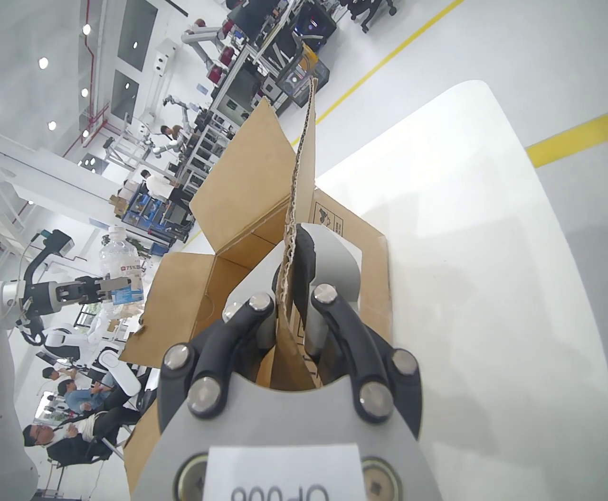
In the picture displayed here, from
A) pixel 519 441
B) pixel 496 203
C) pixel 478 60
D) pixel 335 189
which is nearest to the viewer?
pixel 519 441

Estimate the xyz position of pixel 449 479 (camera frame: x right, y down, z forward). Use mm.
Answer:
(138, 201, 174)

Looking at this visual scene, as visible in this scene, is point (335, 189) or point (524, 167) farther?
point (335, 189)

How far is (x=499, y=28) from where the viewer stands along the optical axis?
0.938 m

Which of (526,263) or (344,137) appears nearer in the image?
(526,263)

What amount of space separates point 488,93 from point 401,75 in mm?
1568

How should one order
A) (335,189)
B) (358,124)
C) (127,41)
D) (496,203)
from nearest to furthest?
(496,203) < (335,189) < (358,124) < (127,41)

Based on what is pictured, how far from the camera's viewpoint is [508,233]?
209mm

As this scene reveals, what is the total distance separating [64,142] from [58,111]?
69.4 cm

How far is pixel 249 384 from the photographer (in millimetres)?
61

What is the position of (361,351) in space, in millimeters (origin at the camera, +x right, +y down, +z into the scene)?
(21, 32, 67)

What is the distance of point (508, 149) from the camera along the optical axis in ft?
0.767

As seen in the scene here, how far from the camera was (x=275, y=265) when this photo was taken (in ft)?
0.347

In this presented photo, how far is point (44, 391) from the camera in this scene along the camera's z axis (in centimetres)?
313.4

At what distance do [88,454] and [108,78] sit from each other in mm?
6356

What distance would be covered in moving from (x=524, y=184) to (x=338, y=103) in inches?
86.56

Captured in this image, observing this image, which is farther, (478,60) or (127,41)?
(127,41)

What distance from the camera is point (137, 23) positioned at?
3850 millimetres

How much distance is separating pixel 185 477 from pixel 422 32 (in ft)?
7.281

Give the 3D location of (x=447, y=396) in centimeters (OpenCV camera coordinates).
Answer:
(14.8, 14.2, 20.2)

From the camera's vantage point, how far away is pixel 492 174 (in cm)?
23.9

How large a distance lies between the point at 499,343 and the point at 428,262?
10.6 centimetres

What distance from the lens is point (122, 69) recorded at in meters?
4.426
